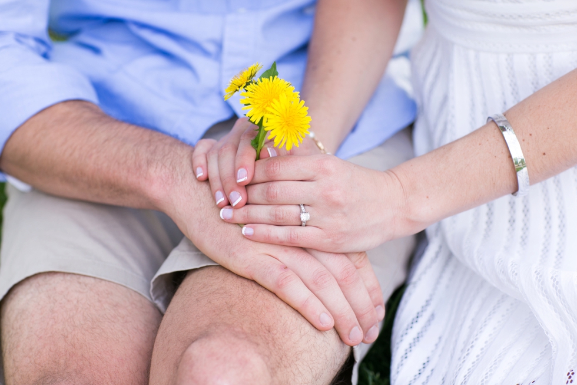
**Question:** Next: overall length of the silver bangle bracelet.
A. 6.3 centimeters
B. 13.2 centimeters
C. 27.6 centimeters
**Answer:** A.

**Question:** Tell me the distance from the viewpoint to the silver bangle bracelet.
A. 52.1 centimeters
B. 94.3 centimeters
C. 28.8 centimeters
**Answer:** A.

